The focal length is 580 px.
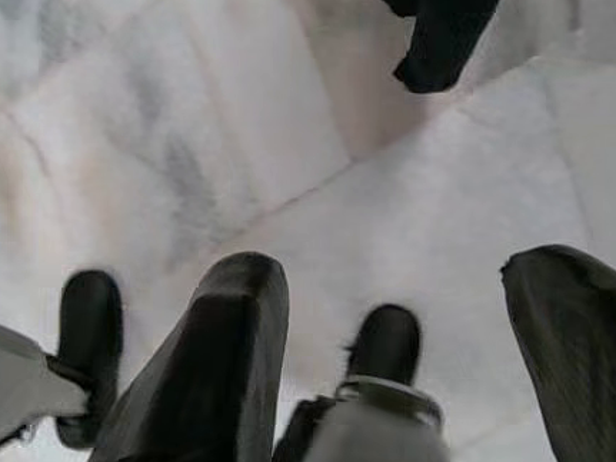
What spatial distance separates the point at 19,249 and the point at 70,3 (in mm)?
295

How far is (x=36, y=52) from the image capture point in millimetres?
677

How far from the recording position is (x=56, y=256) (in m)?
0.670

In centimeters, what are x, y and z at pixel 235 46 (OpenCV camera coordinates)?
(-8.3, -21.2, 65.7)

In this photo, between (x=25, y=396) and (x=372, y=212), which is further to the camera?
(x=372, y=212)

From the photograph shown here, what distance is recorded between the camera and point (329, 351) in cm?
63.8

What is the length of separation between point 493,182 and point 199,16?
0.383 m

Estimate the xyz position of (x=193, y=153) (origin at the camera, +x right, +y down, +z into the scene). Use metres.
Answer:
(-0.130, -0.089, 0.659)

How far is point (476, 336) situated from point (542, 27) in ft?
1.135

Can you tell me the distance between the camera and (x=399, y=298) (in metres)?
0.633

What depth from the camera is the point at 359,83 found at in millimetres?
644

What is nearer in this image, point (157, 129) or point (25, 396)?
point (25, 396)

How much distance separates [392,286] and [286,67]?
27.2cm

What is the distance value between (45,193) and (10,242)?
6.9 centimetres

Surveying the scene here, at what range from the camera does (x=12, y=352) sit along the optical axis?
43.6 centimetres

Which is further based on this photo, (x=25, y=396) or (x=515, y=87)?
(x=515, y=87)

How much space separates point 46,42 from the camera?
0.676m

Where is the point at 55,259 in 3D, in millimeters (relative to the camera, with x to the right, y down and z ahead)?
(-291, 32, 670)

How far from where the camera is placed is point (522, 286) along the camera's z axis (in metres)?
0.095

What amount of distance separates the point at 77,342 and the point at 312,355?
0.249 metres

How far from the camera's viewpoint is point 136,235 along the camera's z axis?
0.662m
